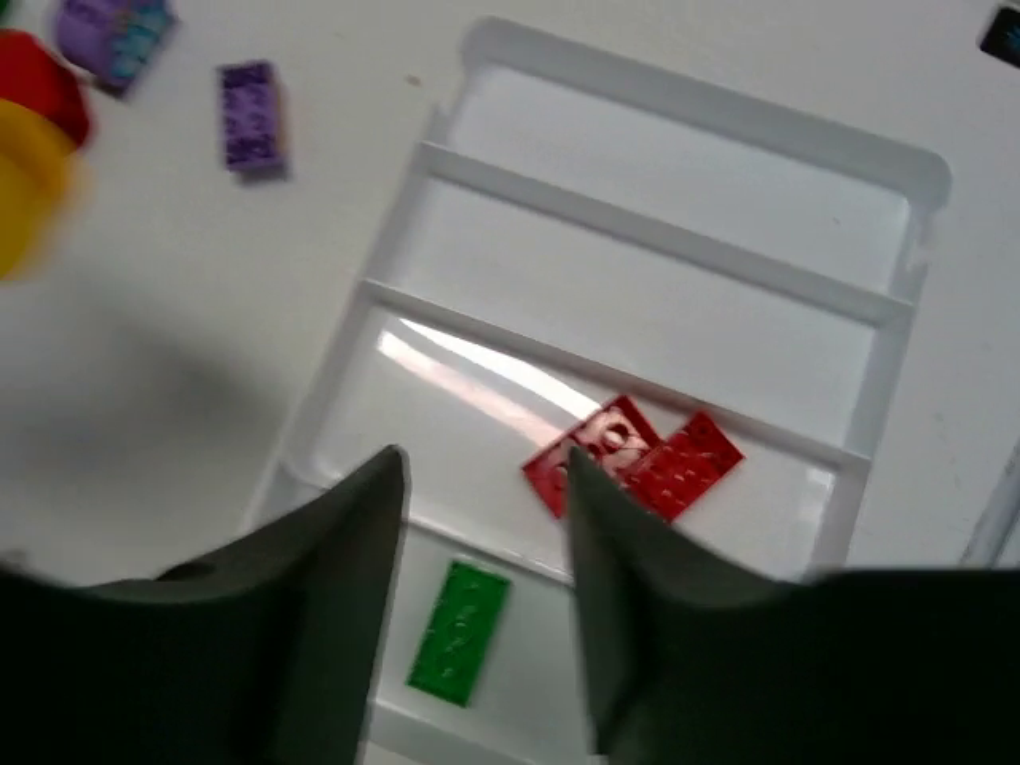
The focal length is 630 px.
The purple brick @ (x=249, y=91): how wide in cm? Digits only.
3.2
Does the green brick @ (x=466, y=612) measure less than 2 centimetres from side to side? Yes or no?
No
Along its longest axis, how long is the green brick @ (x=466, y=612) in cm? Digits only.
6.2
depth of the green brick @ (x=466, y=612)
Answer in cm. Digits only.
30.5
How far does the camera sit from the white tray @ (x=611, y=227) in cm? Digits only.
34.3
